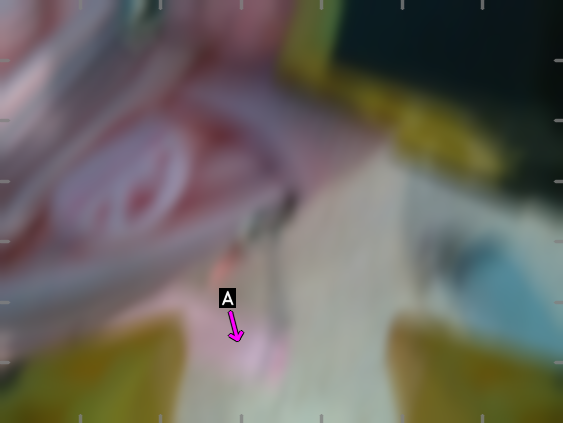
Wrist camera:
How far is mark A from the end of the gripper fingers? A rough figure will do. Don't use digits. One hundred fifteen millimetres.
